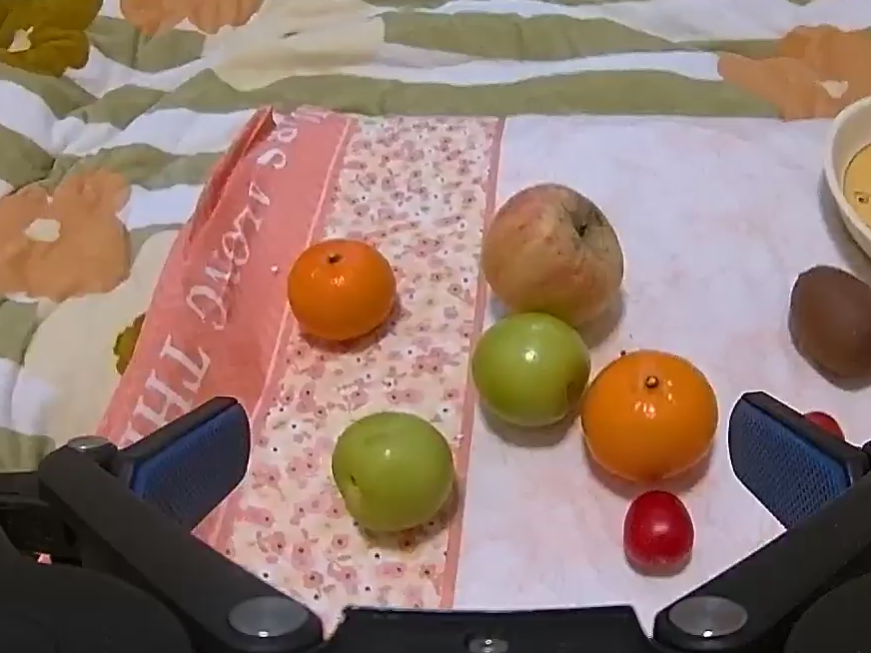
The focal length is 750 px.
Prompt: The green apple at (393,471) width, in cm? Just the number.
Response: 5

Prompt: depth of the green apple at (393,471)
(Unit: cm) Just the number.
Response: 30

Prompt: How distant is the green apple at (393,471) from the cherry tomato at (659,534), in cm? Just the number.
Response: 12

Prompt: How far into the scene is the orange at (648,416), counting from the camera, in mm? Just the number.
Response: 309

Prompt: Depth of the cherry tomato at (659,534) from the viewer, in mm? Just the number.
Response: 290

